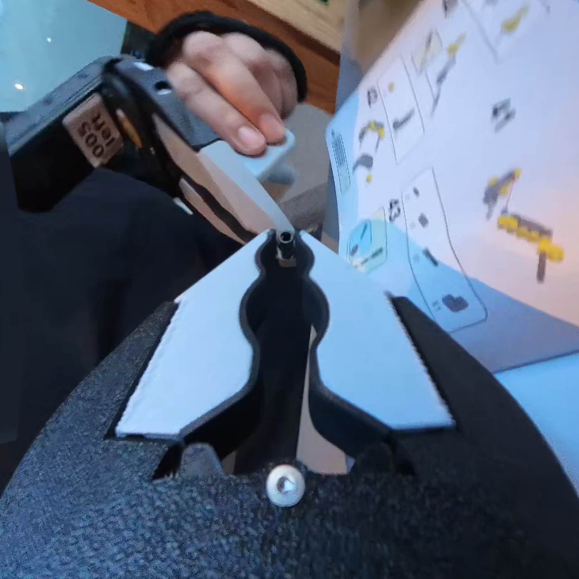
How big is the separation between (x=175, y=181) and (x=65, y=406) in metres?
0.181

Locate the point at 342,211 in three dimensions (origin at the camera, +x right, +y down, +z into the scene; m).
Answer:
(0.031, -0.048, 0.200)

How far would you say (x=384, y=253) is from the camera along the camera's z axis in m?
0.152

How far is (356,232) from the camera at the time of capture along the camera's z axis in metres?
0.179

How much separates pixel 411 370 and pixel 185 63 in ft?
0.648

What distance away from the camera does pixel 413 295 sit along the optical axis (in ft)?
0.435

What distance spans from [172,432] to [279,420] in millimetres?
230

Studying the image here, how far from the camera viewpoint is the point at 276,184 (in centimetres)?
20.4

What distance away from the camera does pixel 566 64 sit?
0.096 meters

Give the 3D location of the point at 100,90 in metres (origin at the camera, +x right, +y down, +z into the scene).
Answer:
(-0.117, -0.124, 0.202)

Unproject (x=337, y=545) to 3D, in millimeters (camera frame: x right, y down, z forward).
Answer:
(6, 34, 48)

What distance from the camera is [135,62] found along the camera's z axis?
0.174 meters

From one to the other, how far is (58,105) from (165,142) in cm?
7.1

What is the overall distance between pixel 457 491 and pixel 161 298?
0.273 metres

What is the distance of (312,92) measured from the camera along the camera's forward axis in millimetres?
754

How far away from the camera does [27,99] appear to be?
2.806 m

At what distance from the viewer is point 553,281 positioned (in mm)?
96
